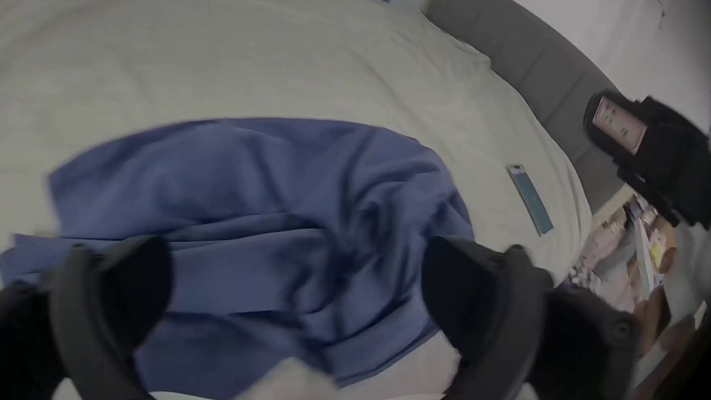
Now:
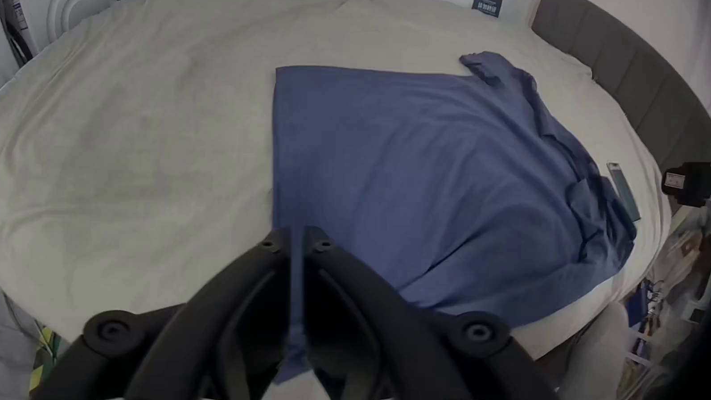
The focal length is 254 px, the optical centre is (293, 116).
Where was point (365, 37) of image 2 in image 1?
[195, 20]
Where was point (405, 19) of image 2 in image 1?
out of view
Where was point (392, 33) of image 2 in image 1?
[233, 14]
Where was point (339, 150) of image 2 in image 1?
[89, 181]
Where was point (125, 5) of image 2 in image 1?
out of view
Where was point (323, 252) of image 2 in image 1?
on the gripper
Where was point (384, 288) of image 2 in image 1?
on the gripper
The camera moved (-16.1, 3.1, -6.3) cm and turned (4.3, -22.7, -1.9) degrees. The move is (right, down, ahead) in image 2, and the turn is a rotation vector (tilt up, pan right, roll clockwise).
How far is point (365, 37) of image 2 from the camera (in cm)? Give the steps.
Same point in image 1: (195, 20)
Lens distortion: too large to triangulate
Depth by eye ≈ 55.0 cm
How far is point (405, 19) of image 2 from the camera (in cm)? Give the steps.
Same point in image 1: out of view, so can't triangulate
Depth by eye ≈ 67.5 cm
